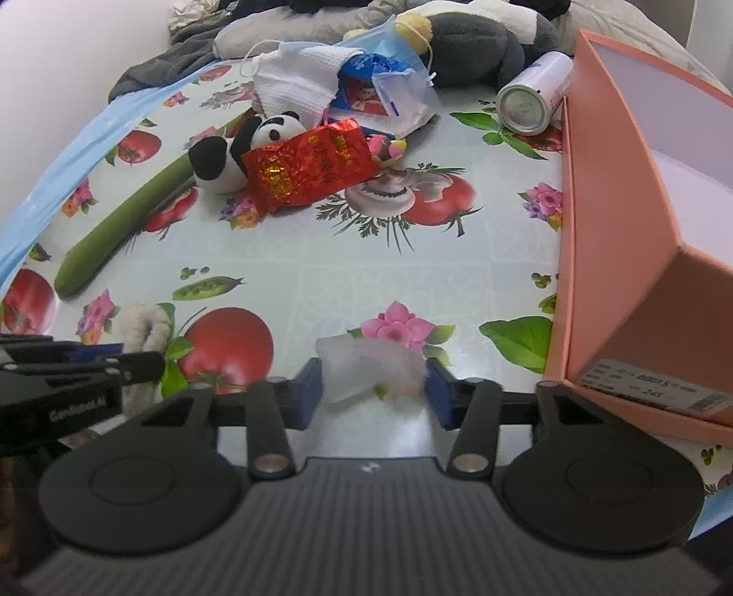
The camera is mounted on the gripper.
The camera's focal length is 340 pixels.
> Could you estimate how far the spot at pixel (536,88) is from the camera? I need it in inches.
10.3 in, roughly.
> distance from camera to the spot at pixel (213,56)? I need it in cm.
I'd say 58.4 cm.
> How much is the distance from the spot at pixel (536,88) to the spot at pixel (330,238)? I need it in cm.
Roughly 24.7 cm.
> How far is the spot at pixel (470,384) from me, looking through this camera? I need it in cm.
10.1 cm, roughly.
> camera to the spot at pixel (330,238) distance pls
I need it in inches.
It's roughly 9.5 in from the lens.
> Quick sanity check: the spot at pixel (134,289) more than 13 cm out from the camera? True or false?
true
